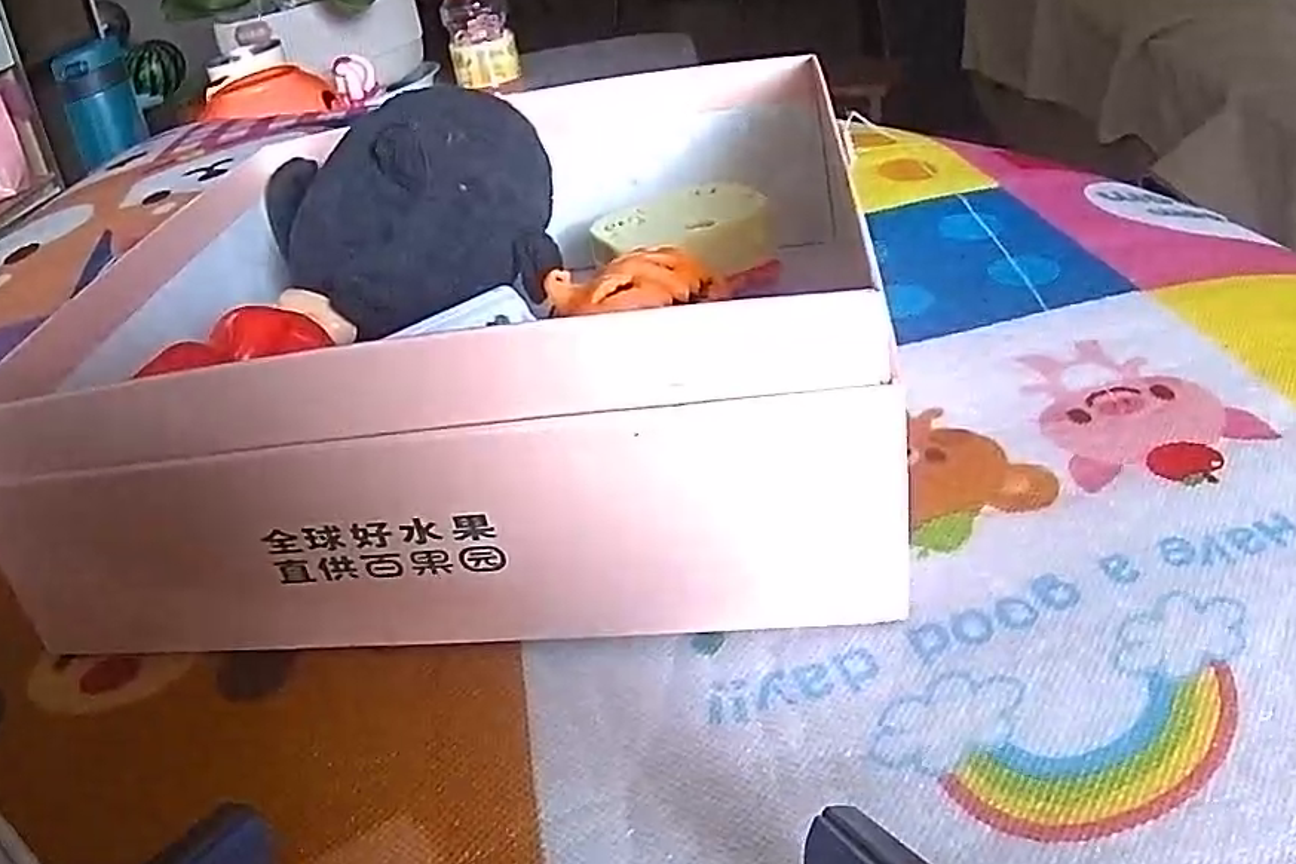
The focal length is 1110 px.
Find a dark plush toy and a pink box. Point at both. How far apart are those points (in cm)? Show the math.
Dark plush toy: at (431, 204), depth ≈ 30.2 cm
Pink box: at (662, 472), depth ≈ 19.2 cm
Gap across the image ≈ 9.9 cm
Depth gap = 30.2 − 19.2 = 11.0 cm
Straight-line distance = √(gap across the image² + depth gap²) = √(9.9² + 11.0²) = 14.8 cm
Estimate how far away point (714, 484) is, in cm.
19.1
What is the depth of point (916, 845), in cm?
16.2
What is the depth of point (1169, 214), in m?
0.33
